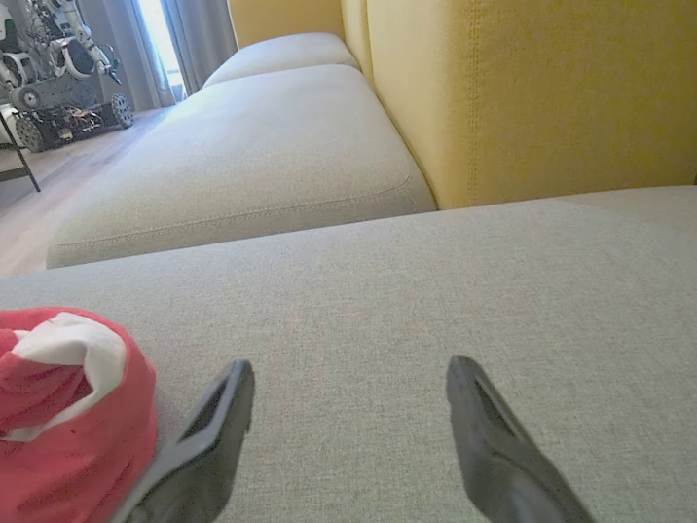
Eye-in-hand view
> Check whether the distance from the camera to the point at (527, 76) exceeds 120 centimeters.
No.
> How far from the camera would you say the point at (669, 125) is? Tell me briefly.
About 58 centimeters.
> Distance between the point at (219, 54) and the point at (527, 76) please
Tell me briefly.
Roughly 351 centimeters.
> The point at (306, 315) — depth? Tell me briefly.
It's 32 centimeters away.
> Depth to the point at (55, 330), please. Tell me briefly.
About 18 centimeters.
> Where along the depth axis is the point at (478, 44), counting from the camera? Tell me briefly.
About 55 centimeters from the camera.
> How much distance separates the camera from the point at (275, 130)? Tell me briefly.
The point at (275, 130) sits about 89 centimeters away.
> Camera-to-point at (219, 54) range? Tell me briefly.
363 centimeters.
